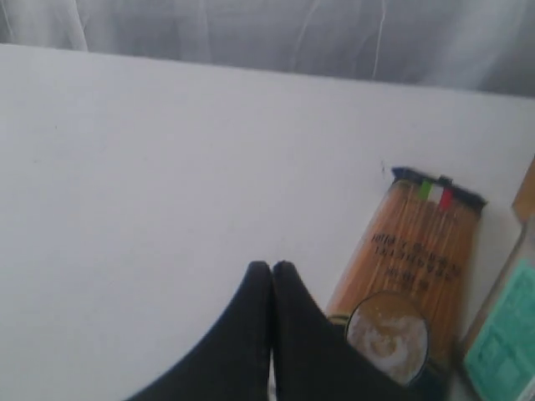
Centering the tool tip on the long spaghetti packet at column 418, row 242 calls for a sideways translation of 0.125 metres to the right.
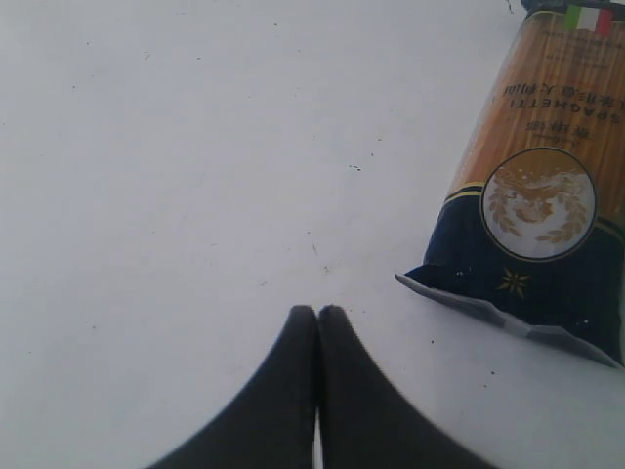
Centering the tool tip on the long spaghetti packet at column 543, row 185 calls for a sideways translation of 0.117 metres to the right.
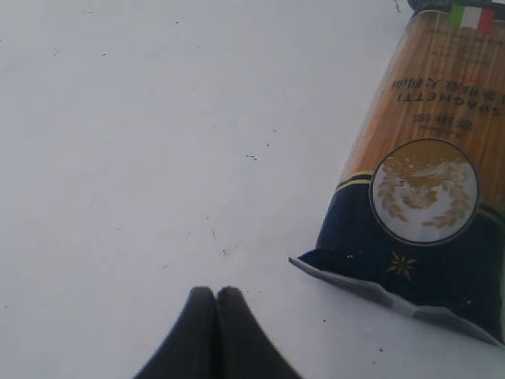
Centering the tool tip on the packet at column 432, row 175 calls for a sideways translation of 0.119 metres to the right.
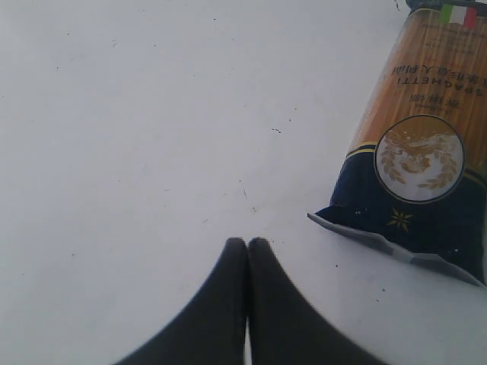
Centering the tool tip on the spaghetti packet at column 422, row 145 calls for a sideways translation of 0.117 metres to the right.
